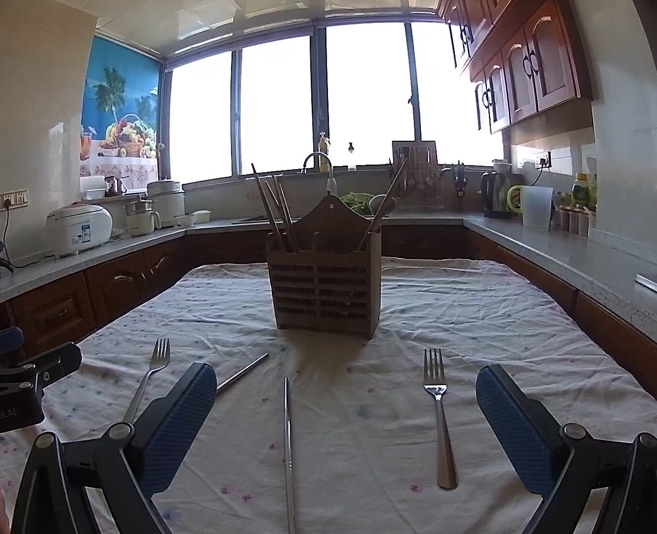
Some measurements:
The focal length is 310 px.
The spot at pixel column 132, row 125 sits 71.6 in from the camera.
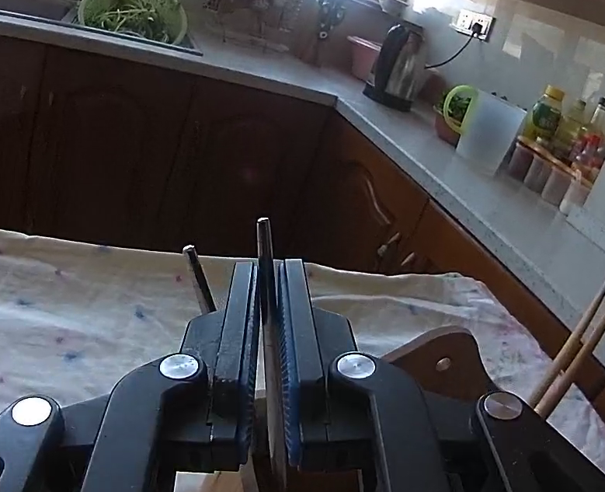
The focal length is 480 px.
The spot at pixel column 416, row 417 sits 2.8 in from the camera.
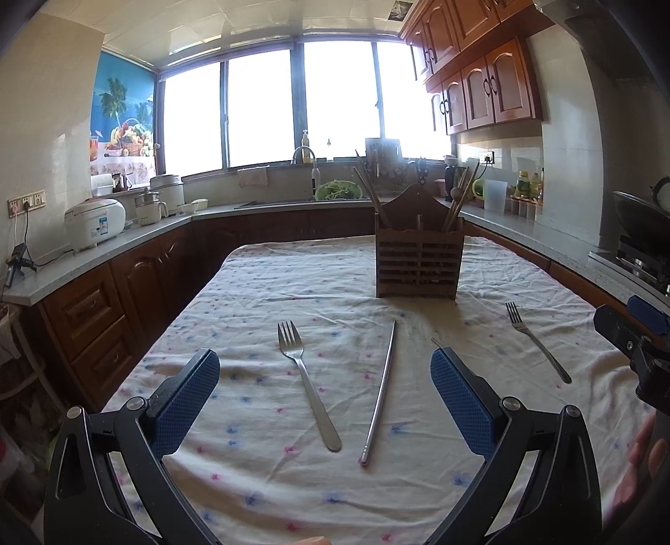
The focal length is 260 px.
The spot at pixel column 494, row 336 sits 11.3 in from the camera.
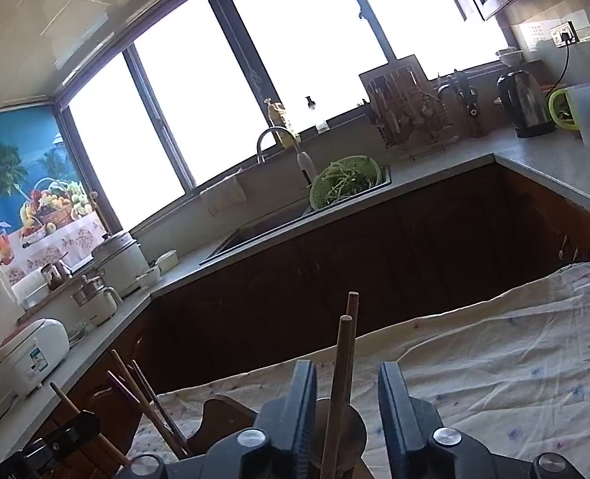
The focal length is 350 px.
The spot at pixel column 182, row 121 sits 76.9 in from the camera.
